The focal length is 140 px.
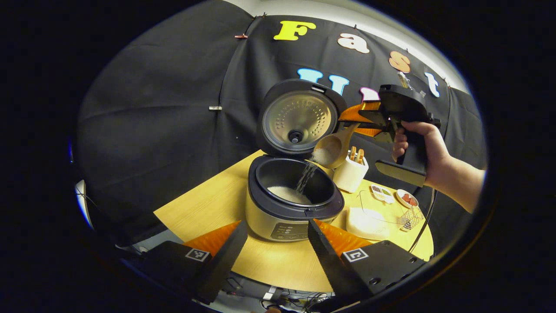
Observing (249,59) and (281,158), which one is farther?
(249,59)

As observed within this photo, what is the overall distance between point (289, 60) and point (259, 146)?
2.446 ft

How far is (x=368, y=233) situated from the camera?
307 millimetres

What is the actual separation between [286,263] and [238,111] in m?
0.91

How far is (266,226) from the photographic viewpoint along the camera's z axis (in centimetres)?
23.3

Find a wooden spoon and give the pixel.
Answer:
(332, 150)

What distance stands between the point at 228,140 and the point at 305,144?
2.163ft

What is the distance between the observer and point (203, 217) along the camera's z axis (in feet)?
0.97

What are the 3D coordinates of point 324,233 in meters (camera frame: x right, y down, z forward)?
(0.043, 0.077, 0.106)

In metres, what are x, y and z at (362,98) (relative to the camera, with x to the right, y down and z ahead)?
(0.512, -0.424, 0.654)

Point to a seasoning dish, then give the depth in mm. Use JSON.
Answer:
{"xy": [382, 192], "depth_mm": 607}

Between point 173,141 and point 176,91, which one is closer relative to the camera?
point 176,91

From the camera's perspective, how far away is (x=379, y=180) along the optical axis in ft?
2.59

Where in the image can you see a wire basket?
(410, 218)

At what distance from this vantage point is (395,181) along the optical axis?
2.478 ft

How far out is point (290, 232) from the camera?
0.765 feet

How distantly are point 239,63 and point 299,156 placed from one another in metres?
0.87

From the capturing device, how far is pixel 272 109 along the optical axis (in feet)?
1.01

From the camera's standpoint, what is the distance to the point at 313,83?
0.833 feet

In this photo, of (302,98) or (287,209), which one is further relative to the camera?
(302,98)

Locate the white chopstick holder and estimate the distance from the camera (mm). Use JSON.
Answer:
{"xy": [349, 174], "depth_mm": 546}

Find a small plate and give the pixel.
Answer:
(406, 198)

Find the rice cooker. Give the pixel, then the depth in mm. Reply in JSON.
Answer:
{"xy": [286, 218], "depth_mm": 213}
